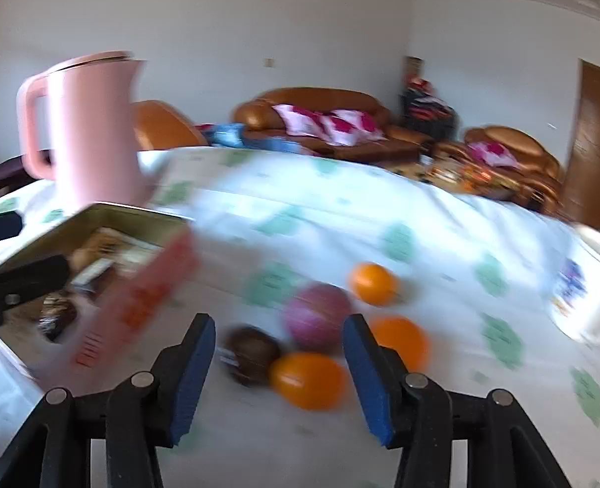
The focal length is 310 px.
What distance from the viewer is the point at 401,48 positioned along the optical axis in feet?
11.874

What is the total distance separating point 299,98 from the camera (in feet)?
8.845

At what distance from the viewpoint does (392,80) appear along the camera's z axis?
147.26 inches

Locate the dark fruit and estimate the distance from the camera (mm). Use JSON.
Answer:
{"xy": [251, 354], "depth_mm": 173}

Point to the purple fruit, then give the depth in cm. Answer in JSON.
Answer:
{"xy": [316, 317], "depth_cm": 18.4}

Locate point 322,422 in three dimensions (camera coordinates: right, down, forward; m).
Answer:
(0.015, 0.107, 0.161)

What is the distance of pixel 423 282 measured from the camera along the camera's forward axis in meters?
0.292

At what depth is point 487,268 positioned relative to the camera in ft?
1.037

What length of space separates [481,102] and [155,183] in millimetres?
4262

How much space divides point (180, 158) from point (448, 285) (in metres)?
0.422

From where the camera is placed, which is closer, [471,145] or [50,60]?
[50,60]

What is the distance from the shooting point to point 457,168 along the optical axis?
192.0 cm

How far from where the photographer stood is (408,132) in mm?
3260

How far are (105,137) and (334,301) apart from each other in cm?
34.2

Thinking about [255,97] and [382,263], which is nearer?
[382,263]

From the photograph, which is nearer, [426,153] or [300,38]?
[300,38]

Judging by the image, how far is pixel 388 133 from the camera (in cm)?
325.8

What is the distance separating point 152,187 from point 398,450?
1.525 feet

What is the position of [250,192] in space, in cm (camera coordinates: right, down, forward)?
(-6.6, -7.0, 40.6)
